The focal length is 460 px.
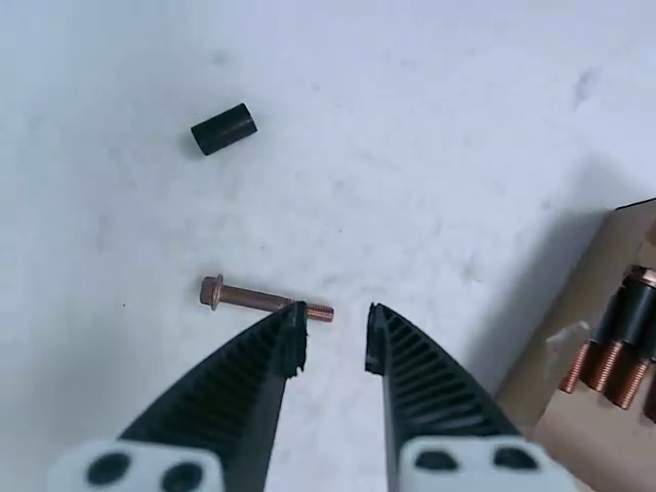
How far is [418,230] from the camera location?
0.272m

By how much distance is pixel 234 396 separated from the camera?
0.096 metres

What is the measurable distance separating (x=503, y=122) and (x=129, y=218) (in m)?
0.226

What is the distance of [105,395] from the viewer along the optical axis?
260 mm

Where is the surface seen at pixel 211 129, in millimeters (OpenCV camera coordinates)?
(-61, -60, 256)

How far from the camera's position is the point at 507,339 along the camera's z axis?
26.8 centimetres

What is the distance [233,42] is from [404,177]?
0.424ft

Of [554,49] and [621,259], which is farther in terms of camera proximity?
[554,49]

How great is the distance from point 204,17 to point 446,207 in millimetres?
182

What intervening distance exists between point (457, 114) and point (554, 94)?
0.059 metres

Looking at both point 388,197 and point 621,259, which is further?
point 388,197

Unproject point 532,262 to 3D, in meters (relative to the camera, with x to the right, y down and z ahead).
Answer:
(0.122, 0.013, 0.272)

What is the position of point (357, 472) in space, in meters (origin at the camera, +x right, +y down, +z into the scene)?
(0.019, 0.129, 0.260)

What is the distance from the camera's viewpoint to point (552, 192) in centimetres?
27.6

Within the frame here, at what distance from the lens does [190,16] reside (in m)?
0.278

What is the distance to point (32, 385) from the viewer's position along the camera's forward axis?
25.9 cm

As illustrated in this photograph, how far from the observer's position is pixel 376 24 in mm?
280

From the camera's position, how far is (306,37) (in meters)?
0.279

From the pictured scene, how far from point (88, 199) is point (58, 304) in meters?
0.062

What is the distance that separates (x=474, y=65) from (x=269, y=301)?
18.5 centimetres
